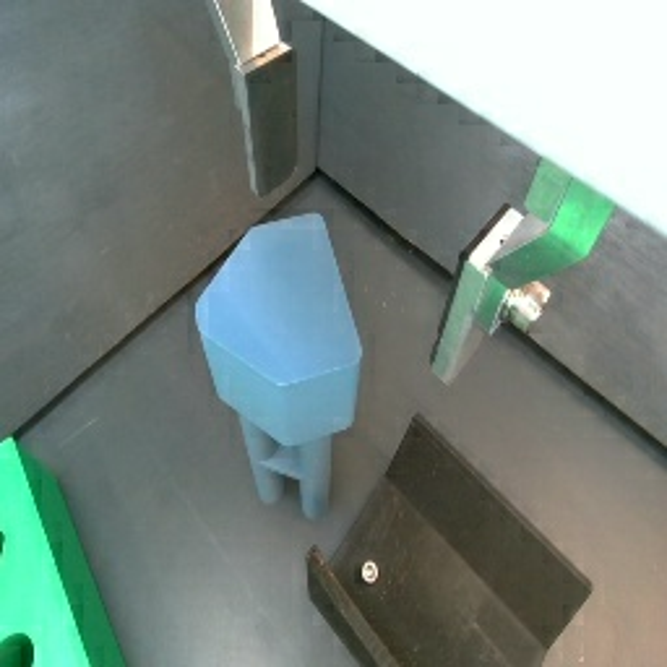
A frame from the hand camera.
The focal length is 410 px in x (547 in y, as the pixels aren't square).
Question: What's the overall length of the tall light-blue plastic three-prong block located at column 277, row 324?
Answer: 144mm

